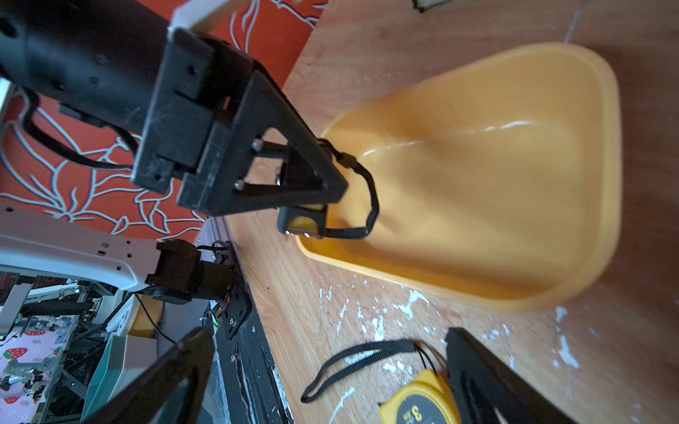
Input: How far are the fingers' ends from the round yellow tape measure?
A. 126 mm
B. 218 mm
Output: A.
